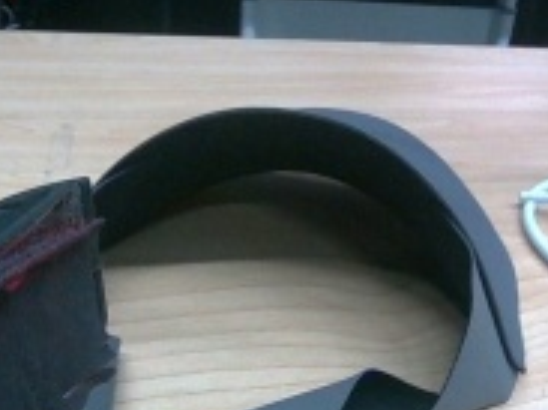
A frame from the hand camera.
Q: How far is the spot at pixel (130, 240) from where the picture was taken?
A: 0.264 m
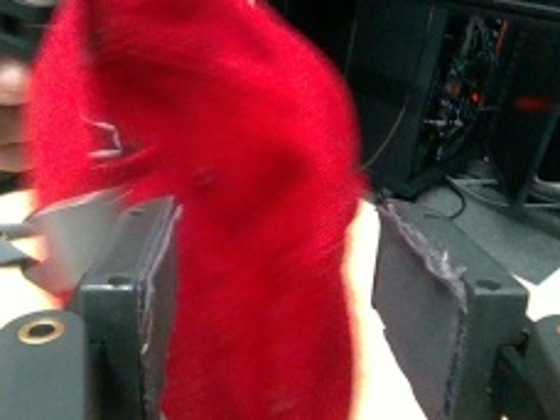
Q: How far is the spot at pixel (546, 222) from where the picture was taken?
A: 2.031 m
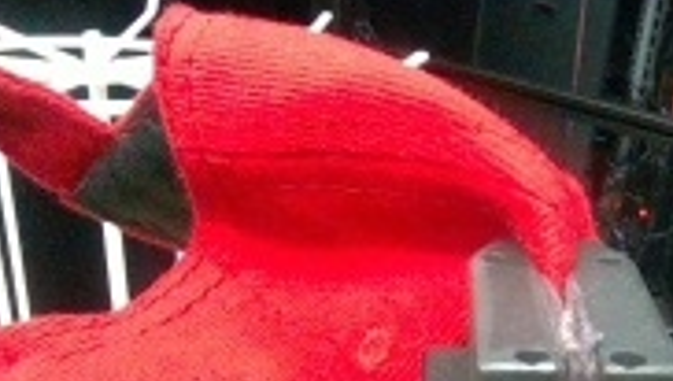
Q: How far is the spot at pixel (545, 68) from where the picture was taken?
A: 1.645 m
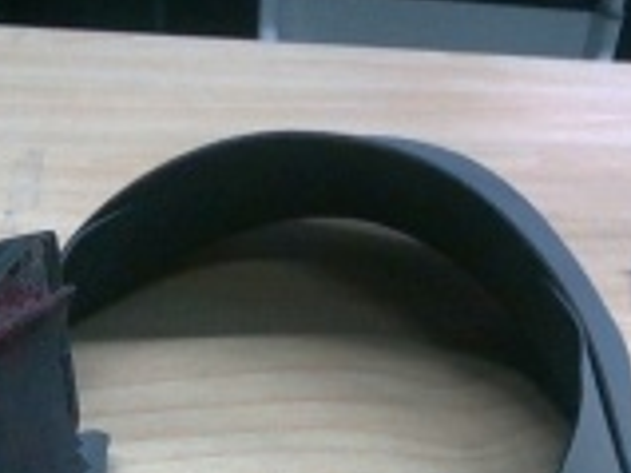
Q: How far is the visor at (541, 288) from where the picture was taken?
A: 0.190 m
